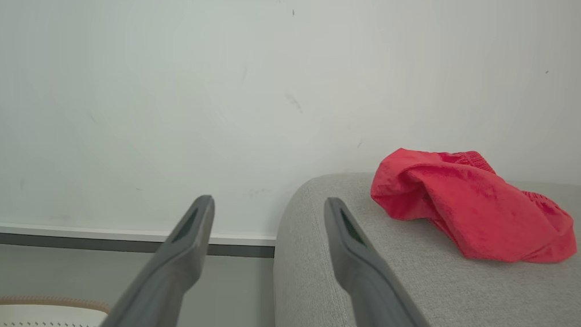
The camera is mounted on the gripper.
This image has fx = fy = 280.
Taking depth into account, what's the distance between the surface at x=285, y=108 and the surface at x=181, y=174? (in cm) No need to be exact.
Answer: Approx. 28 centimeters
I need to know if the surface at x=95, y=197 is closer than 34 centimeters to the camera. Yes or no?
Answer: No
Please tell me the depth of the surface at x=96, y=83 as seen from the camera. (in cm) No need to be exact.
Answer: Approx. 54 centimeters
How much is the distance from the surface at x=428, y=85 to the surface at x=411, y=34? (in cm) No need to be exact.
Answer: Approx. 11 centimeters
